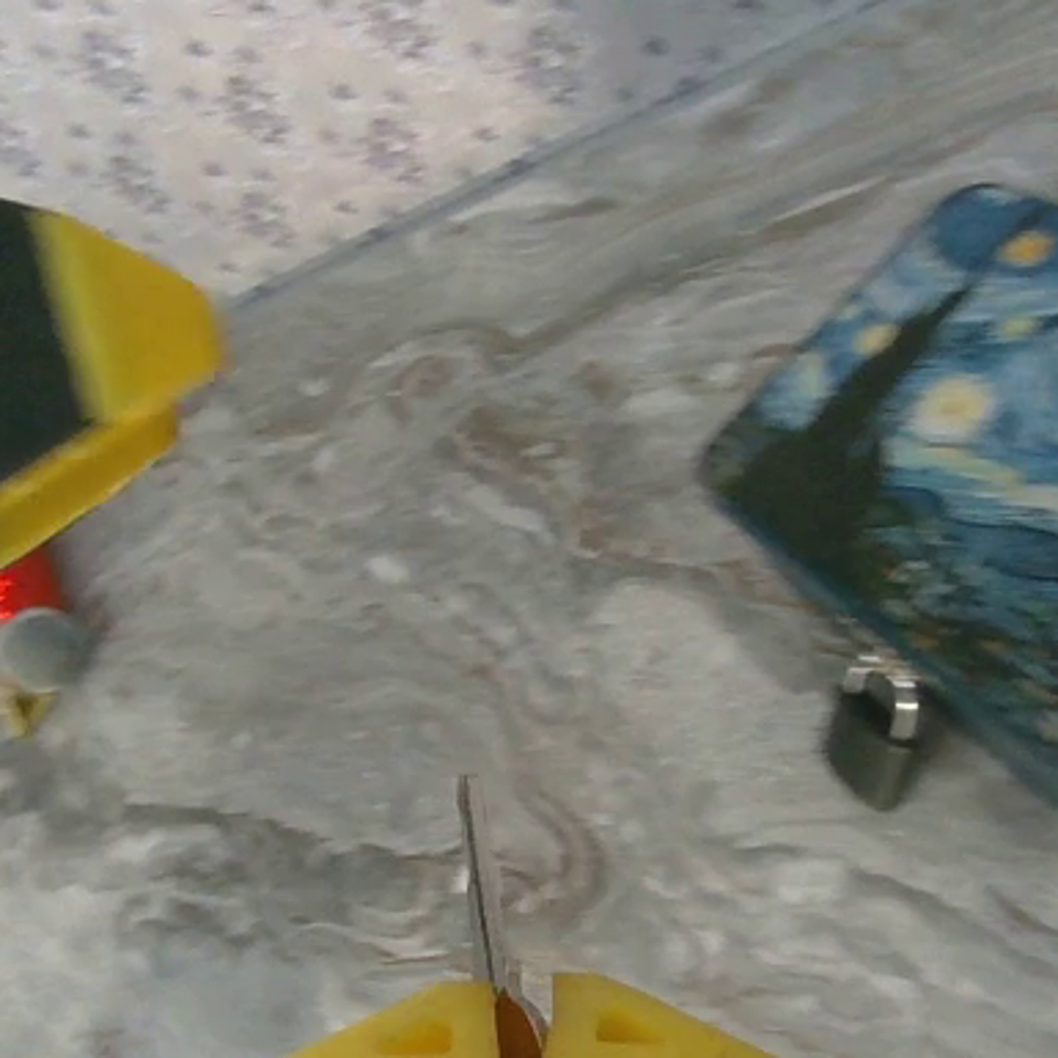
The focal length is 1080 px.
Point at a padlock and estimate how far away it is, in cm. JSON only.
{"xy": [878, 737], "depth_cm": 31.9}
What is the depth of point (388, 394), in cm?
60.7
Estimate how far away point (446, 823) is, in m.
0.440
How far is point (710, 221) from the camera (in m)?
0.511
